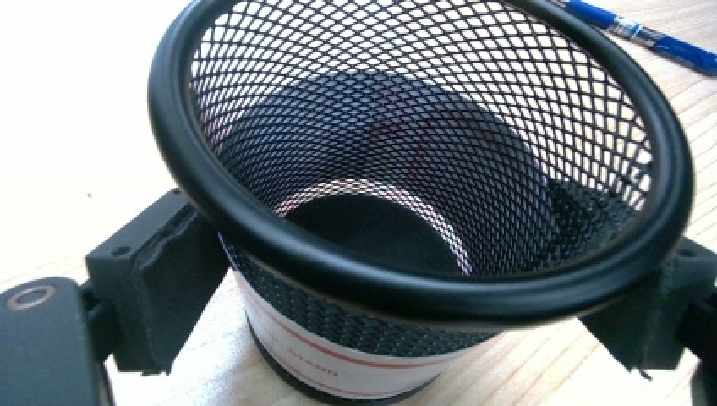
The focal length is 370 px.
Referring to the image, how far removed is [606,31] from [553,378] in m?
0.297

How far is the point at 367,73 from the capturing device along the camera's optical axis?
0.121 m

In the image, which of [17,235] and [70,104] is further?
[70,104]

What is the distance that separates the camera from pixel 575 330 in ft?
0.472

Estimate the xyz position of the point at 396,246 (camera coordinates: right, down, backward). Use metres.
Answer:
(0.015, 0.017, -0.145)

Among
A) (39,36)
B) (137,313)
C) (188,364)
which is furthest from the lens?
(39,36)

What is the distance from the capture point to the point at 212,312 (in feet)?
0.435

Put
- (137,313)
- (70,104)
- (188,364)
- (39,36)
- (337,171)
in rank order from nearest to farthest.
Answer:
(137,313) < (188,364) < (337,171) < (70,104) < (39,36)

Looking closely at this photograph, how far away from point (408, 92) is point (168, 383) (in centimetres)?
12.4

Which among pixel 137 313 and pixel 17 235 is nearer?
pixel 137 313

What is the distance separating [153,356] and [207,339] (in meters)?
0.065

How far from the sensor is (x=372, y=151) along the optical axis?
144mm

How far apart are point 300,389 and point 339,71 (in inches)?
3.92

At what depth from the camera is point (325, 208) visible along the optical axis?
0.499 ft

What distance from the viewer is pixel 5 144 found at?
0.538 feet

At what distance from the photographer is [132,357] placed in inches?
2.65

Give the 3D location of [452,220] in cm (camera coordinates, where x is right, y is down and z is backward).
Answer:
(3.7, 0.7, -14.4)

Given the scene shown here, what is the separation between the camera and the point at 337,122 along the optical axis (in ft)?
0.432

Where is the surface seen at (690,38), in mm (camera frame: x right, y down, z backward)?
(278, -139, -306)

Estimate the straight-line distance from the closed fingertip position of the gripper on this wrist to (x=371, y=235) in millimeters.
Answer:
37

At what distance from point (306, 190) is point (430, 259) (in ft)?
0.184

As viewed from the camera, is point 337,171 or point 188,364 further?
point 337,171

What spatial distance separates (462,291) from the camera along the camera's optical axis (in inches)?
1.73

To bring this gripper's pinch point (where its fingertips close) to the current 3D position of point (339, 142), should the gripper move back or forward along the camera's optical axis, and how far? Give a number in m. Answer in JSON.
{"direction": "forward", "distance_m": 0.027}

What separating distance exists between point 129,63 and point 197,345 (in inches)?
6.61

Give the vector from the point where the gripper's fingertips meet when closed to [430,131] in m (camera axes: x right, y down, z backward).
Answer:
(0.016, -0.028, -0.019)

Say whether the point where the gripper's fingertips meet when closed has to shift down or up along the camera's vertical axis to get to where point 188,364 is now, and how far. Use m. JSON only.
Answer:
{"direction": "down", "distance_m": 0.052}
